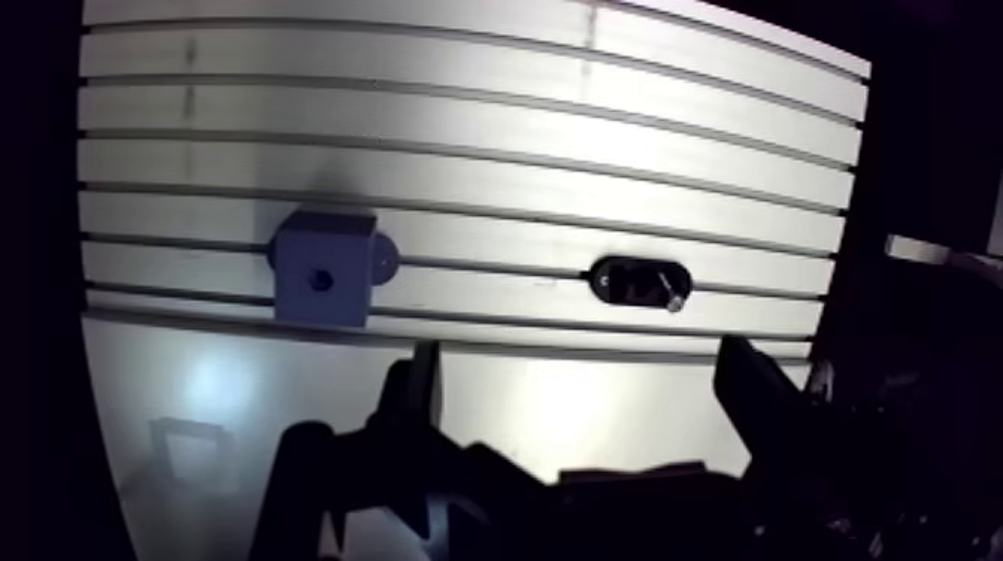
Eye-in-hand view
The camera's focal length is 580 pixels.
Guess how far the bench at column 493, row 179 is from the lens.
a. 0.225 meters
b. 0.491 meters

b. 0.491 meters

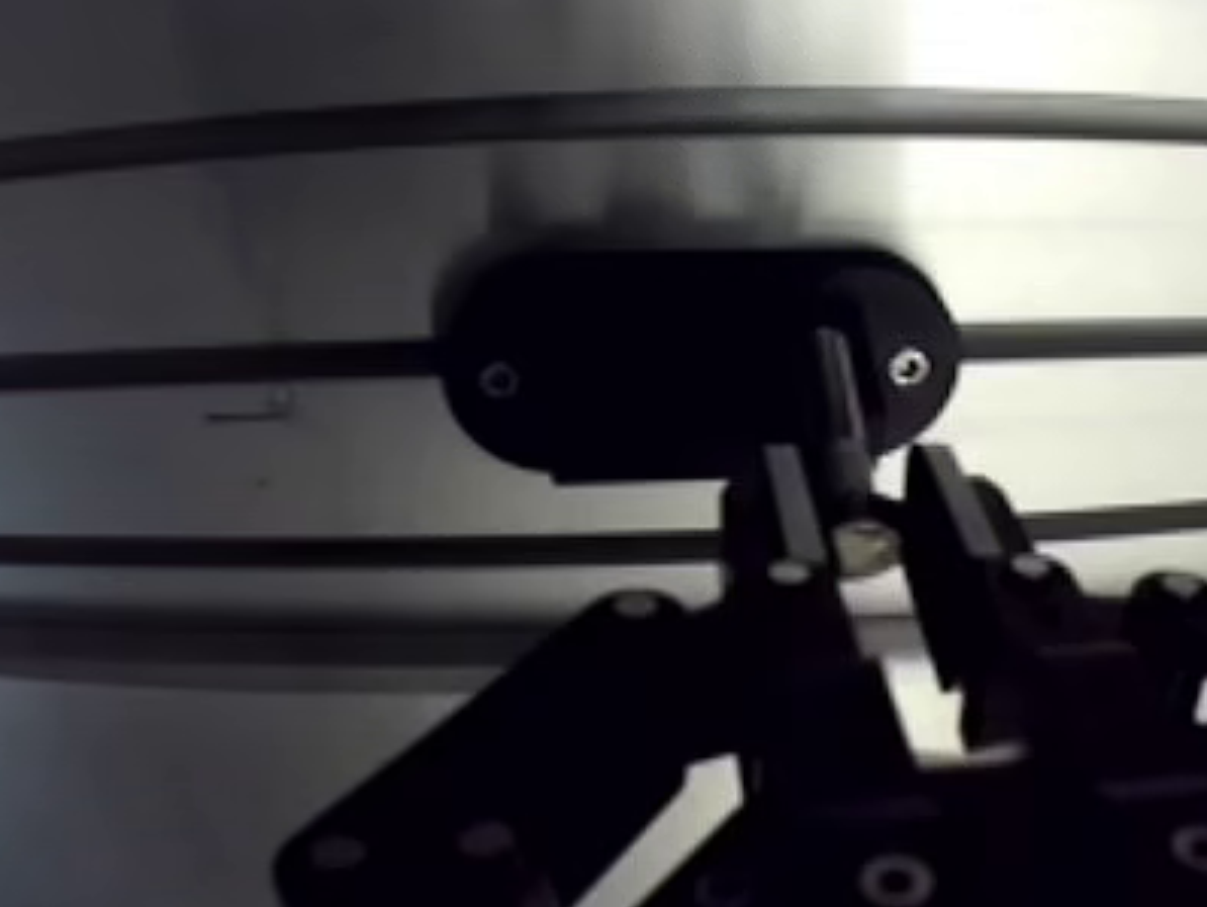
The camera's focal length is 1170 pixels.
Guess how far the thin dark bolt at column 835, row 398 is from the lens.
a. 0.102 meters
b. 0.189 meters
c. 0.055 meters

b. 0.189 meters

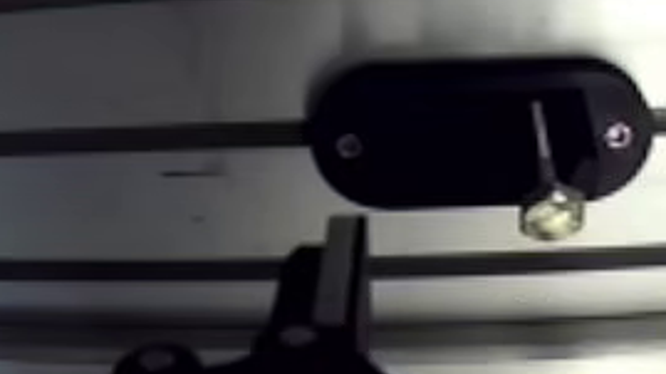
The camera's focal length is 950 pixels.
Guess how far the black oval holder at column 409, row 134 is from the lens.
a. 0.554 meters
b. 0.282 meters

b. 0.282 meters

